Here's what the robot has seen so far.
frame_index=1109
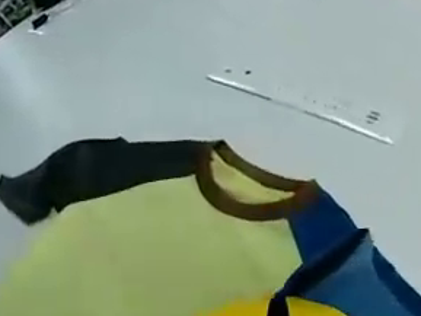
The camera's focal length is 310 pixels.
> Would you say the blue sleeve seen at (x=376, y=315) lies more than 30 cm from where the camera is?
no
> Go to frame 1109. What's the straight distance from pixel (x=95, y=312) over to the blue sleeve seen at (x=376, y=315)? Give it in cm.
24.6 cm
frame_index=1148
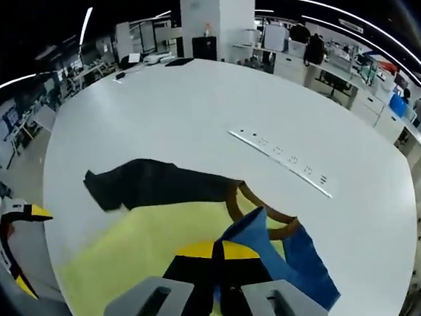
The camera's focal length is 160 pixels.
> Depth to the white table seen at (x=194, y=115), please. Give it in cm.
46.0 cm
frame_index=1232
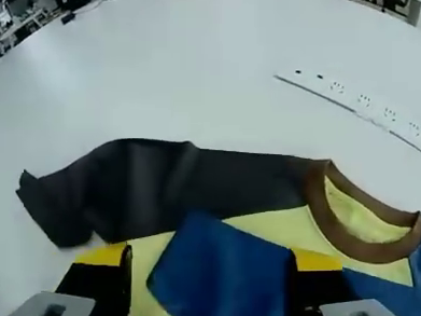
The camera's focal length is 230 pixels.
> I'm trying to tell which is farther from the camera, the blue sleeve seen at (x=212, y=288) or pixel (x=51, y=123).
pixel (x=51, y=123)
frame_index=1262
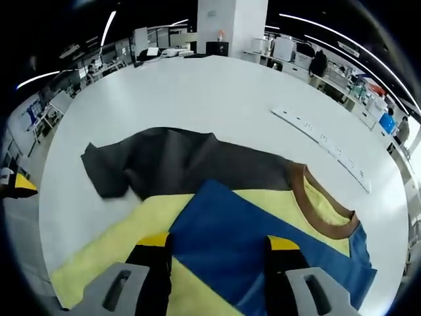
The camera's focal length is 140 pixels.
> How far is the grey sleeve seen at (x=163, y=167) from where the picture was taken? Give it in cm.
16.2 cm
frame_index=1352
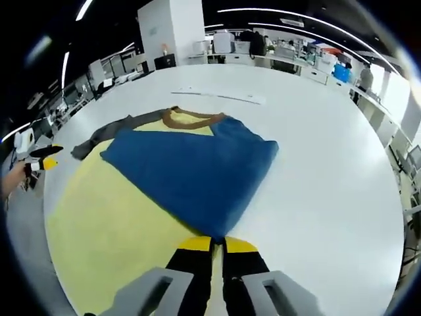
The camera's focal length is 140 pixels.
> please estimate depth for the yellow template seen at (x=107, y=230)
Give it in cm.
12.4 cm
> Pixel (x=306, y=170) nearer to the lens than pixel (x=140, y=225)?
no
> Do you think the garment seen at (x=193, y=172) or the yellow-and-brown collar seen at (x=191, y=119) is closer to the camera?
the garment
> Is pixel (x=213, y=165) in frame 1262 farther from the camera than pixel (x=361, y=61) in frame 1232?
no
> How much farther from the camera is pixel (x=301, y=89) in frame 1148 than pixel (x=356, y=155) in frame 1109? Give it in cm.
32.6 cm
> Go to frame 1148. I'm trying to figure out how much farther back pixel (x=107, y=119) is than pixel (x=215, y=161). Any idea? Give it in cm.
17.5 cm
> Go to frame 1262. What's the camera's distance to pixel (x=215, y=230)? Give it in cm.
12.1 cm
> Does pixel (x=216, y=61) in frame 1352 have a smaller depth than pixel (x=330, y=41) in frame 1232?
no
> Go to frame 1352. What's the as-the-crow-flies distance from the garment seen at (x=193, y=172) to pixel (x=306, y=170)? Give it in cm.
15.3 cm
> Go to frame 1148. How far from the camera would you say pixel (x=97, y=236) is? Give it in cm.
21.5 cm
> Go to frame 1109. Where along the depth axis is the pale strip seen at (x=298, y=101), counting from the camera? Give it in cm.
38.9 cm
